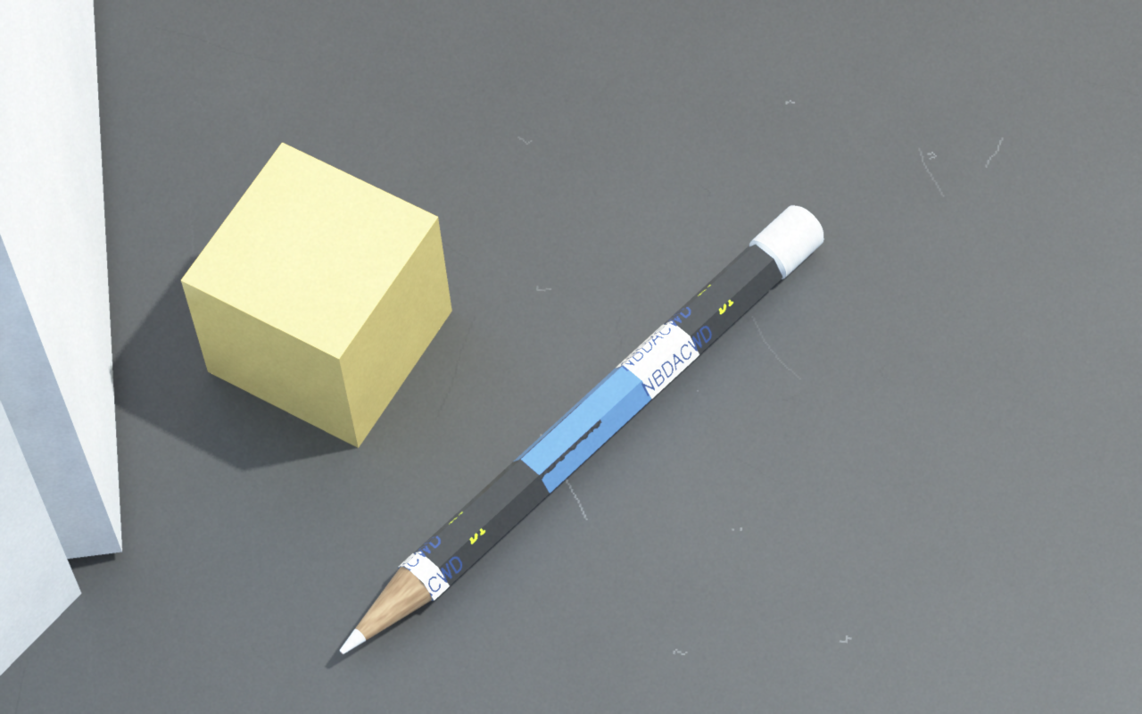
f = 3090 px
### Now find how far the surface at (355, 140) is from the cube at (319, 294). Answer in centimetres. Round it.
7

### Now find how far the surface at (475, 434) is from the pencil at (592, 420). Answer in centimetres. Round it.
3

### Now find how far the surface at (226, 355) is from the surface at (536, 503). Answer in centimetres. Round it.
7

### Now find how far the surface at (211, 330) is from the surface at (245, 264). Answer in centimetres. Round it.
2

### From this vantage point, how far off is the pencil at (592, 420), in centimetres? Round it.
64

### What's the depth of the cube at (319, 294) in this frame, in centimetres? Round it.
63

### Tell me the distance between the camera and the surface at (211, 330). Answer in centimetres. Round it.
64

